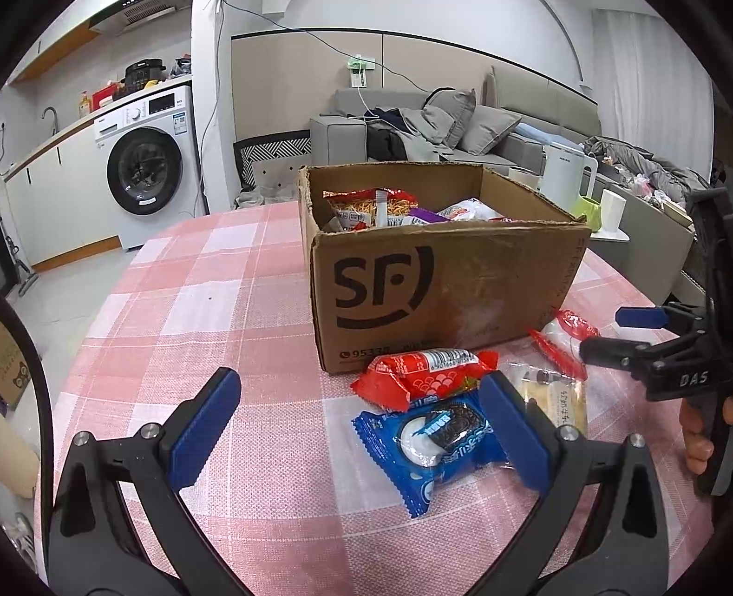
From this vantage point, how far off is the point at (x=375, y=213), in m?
approx. 0.263 m
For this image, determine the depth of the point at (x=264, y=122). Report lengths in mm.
approx. 1872 mm
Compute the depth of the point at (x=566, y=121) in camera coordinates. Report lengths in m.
approx. 2.112 m
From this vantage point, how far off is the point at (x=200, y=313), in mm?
approx. 276 mm
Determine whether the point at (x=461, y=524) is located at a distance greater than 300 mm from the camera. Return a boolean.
false
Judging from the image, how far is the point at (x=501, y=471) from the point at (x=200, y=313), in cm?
approx. 31.7 cm
